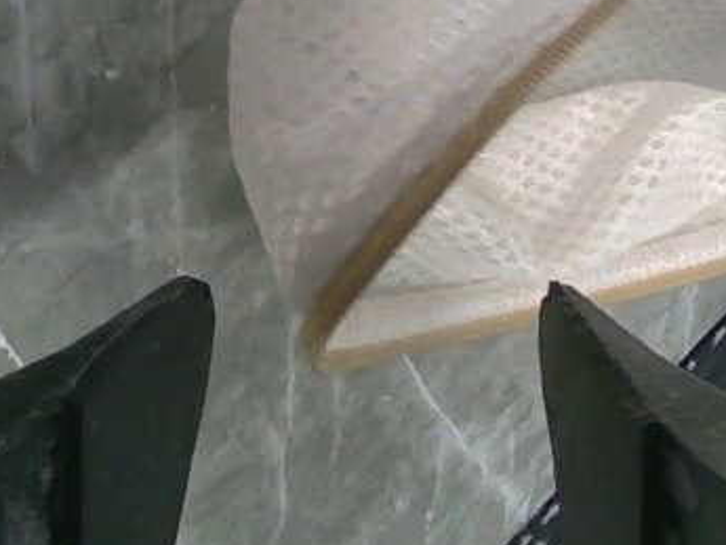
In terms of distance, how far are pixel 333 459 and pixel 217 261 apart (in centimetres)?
7.1

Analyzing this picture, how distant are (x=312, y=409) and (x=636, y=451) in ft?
0.514

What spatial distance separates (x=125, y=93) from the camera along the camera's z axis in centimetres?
17.8

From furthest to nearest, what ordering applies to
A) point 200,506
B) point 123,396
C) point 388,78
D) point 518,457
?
point 518,457 > point 200,506 > point 388,78 > point 123,396

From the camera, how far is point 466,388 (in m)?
0.271

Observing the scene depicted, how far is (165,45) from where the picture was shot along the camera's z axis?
7.07 inches

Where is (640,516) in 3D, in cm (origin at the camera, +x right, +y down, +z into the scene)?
(2.6, 2.2, 8.4)

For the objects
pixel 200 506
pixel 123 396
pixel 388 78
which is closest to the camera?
pixel 123 396

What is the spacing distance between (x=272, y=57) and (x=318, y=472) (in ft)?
0.390

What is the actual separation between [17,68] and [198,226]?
5.1cm

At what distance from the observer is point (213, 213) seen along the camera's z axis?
19.9cm

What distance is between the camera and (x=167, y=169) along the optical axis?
0.189m

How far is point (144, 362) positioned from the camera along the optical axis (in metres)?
0.113

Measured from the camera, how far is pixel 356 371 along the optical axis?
0.241m

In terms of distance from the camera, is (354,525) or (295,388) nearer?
(295,388)

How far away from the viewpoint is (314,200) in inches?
6.57

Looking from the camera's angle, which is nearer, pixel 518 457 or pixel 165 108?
pixel 165 108

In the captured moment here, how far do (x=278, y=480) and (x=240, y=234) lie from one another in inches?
2.71

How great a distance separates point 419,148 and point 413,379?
0.105 meters

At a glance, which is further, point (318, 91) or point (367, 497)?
point (367, 497)

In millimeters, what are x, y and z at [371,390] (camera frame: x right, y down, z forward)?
(3, 31, 247)

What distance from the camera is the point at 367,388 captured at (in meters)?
0.245

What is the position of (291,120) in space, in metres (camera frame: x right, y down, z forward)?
(-0.013, -0.028, 0.167)
